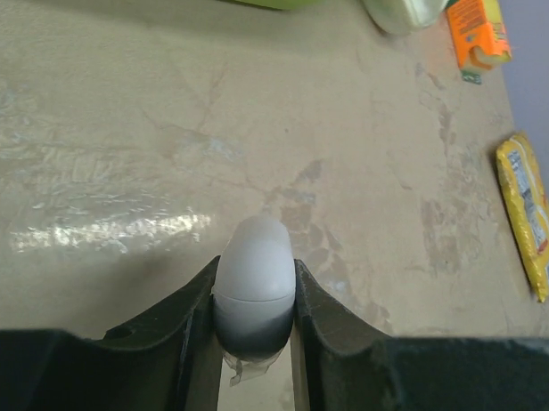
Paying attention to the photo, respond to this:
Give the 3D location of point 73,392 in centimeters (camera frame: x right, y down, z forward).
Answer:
(-2.1, 2.0, 3.6)

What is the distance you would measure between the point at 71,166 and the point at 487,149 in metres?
0.539

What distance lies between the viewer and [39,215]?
15.1 centimetres

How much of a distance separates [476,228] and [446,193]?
8.0cm

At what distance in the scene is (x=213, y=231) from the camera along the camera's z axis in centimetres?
20.2

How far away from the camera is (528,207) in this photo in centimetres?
51.5

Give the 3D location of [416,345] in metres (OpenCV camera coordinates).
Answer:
(0.014, 0.013, 0.033)

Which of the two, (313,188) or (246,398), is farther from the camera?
(313,188)

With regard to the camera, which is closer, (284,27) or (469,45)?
(284,27)

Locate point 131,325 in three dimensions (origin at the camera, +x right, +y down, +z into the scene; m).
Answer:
(-0.032, 0.026, 0.076)

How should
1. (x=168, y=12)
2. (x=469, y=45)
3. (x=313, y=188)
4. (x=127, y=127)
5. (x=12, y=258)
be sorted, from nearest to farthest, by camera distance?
1. (x=12, y=258)
2. (x=127, y=127)
3. (x=168, y=12)
4. (x=313, y=188)
5. (x=469, y=45)

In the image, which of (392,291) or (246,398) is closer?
(246,398)

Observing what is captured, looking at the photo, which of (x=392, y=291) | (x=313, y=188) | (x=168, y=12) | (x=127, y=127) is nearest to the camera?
(x=127, y=127)

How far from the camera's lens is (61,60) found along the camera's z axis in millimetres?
166

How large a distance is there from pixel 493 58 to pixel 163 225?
0.509 meters

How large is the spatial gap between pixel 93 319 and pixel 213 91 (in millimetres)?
145

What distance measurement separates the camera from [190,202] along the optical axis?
0.196m

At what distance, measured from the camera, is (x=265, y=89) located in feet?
0.809

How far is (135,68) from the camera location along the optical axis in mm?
189

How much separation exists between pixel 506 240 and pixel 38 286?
55.6cm

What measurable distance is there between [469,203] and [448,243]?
8.6cm

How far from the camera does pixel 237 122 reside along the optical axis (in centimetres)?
22.6

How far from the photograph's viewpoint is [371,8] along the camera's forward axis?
0.343 m
